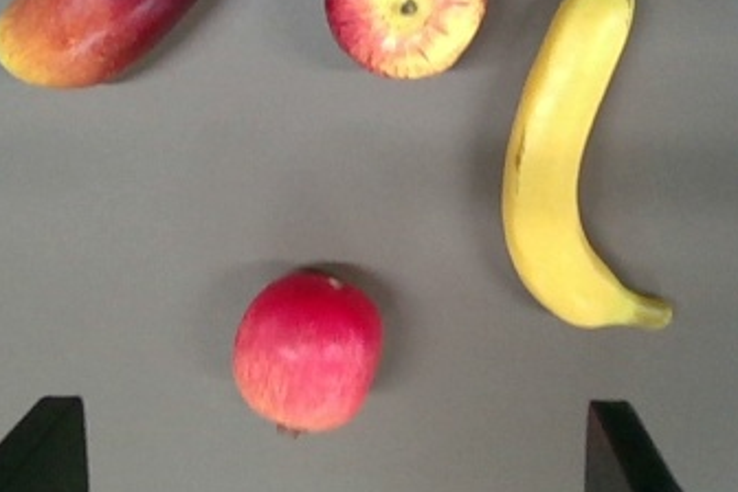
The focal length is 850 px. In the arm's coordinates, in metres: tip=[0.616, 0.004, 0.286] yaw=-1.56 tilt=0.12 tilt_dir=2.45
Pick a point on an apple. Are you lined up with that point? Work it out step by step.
Apple: pixel (403, 1)
Going straight down, the gripper lands at: (412, 140)
Gap right in the picture ≈ 0.000 m
Gap up in the picture ≈ 0.076 m
Picture right, in the arm's axes = (cos(yaw), sin(yaw)) = (cos(-1.56), sin(-1.56)) = (0.011, -1.000)
Picture up, in the arm's axes = (-sin(yaw), cos(yaw)) = (1.000, 0.011)
Move = gap right × picture right + gap up × picture up = 0.000 × (0.011, -1.000) + 0.076 × (1.000, 0.011) = (0.076, 0.001) m
Target = tip + move = (0.616, 0.004) + (0.076, 0.001) = (0.692, 0.005) m
Length of the move = √(0.076² + 0.001²) = 0.076 m
Lined up (within 0.02 m)? 0.076 ≥ 0.02, so no
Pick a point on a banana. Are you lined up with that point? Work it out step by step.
Banana: pixel (565, 152)
Going straight down, the gripper lands at: (412, 140)
Gap right in the picture ≈ 0.076 m
Gap up in the picture ≈ 0.001 m
Picture right, in the arm's axes = (cos(yaw), sin(yaw)) = (cos(-1.56), sin(-1.56)) = (0.011, -1.000)
Picture up, in the arm's axes = (-sin(yaw), cos(yaw)) = (1.000, 0.011)
Move = gap right × picture right + gap up × picture up = 0.076 × (0.011, -1.000) + 0.001 × (1.000, 0.011) = (0.002, -0.076) m
Target = tip + move = (0.616, 0.004) + (0.002, -0.076) = (0.618, -0.072) m
Length of the move = √(0.002² + (-0.076)²) = 0.076 m
Lined up (within 0.02 m)? 0.076 ≥ 0.02, so no
